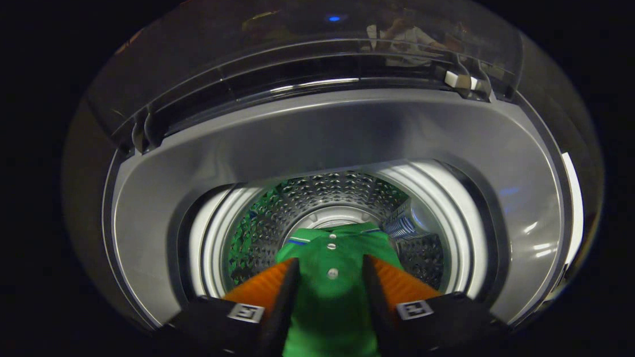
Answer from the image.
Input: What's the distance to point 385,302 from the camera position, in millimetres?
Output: 65
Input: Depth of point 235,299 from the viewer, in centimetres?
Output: 6.9
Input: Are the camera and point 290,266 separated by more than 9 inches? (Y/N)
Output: N
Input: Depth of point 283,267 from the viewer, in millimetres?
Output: 121
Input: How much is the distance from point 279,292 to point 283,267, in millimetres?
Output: 37
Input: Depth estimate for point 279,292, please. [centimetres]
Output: 8.4
